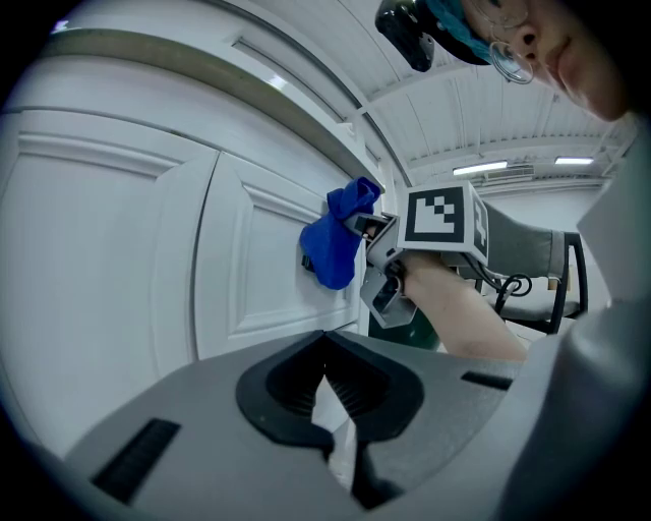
> What is the distance between the camera and point 332,251?
0.221 m
> Depth ordering question: point 232,200 in front of point 356,392 relative to the camera?
no
> If I'm looking through this camera, how far away is point 368,132?
1.850 m
